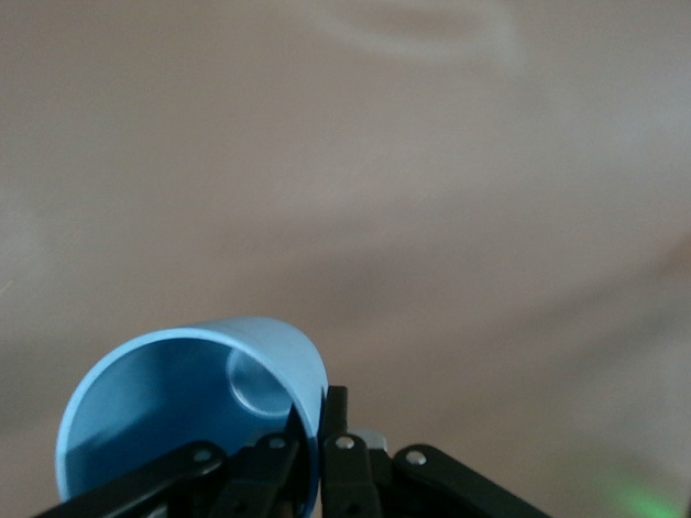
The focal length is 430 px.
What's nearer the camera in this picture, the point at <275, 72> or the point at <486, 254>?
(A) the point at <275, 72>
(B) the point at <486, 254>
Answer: A
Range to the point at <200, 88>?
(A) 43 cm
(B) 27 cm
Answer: A
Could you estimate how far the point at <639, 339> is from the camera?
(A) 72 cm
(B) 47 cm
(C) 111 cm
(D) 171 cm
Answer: A
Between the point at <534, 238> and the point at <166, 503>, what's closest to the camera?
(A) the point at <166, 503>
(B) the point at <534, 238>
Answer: A
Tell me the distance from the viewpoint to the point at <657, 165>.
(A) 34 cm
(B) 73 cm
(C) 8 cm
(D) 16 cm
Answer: B
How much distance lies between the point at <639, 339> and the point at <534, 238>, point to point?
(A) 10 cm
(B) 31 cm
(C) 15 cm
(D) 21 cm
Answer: B
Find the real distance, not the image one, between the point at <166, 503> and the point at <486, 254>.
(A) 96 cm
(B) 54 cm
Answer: B
